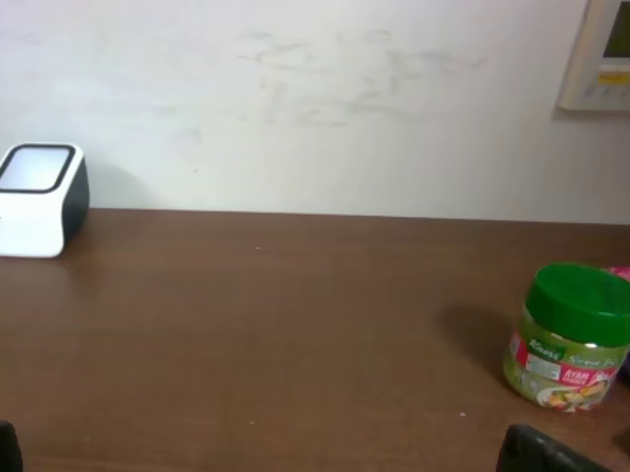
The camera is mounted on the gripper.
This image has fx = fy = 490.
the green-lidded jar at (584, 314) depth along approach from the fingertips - 187 mm
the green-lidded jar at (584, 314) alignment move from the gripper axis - Right 198 mm / down 76 mm
